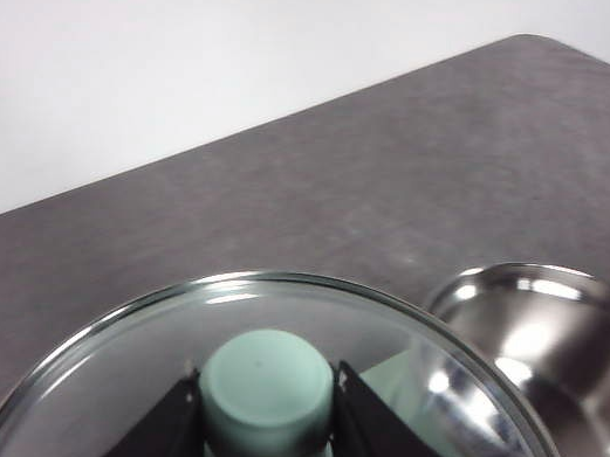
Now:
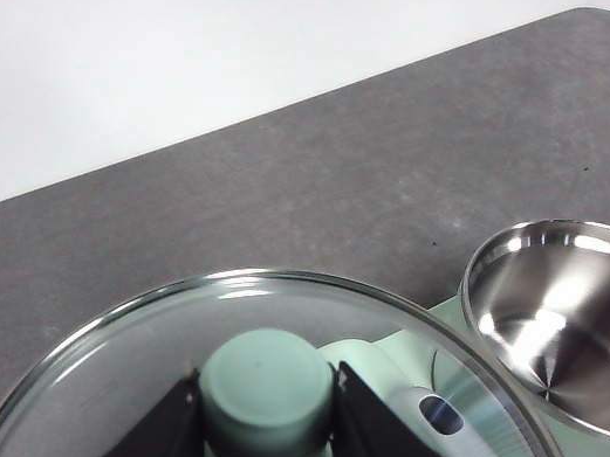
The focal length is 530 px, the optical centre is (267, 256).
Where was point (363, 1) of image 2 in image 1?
[305, 28]
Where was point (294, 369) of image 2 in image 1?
moved
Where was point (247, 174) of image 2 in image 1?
[187, 210]
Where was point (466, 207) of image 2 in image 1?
[418, 241]
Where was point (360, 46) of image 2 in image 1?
[303, 73]
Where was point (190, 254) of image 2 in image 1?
[121, 301]
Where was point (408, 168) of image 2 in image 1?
[356, 201]
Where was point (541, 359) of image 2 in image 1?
[505, 416]
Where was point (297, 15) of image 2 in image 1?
[237, 42]
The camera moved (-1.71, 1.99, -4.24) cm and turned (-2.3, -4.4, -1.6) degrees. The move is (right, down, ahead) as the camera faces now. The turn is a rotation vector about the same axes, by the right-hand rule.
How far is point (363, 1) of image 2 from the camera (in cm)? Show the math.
Same point in image 1: (305, 28)
Lens distortion: small
Without the rotation = (305, 28) rotated by (2.3, 4.4, 1.6) degrees = (354, 2)
Parallax in x = 354 − 363 = -9 px, too small to triangulate
Depth by eye ≈ 65.9 cm
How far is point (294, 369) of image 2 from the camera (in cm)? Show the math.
Same point in image 1: it moved, so can't triangulate
Depth by eye ≈ 11.0 cm
